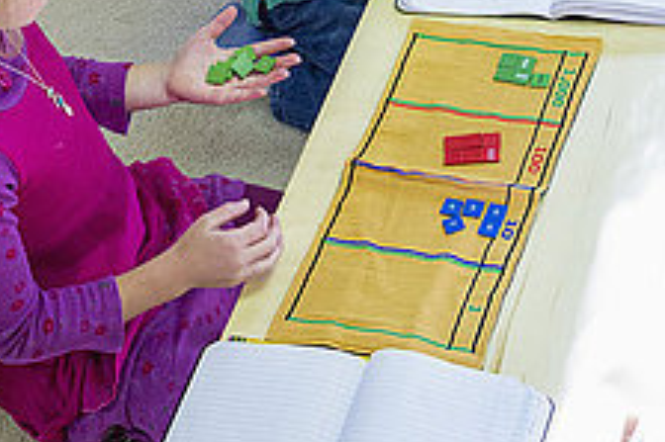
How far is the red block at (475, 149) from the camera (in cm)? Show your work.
Endpoints: (442, 150), (500, 148)
True size ~ 5.7 cm
Size in the image = sqrt((500 - 442)**2 + (150 - 148)**2) = 58 px
Focal length ~ 1750 px
Distance from the camera = focal length * true size / size in the image = 1750 * 5.7 / 58 = 172.0 cm
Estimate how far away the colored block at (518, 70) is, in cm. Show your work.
Endpoints: (496, 66), (549, 75)
True size ~ 5.6 cm
Size in the image = sqrt((549 - 496)**2 + (75 - 66)**2) = 54 px
Distance from the camera = focal length * true size / size in the image = 1750 * 5.6 / 54 = 181.5 cm
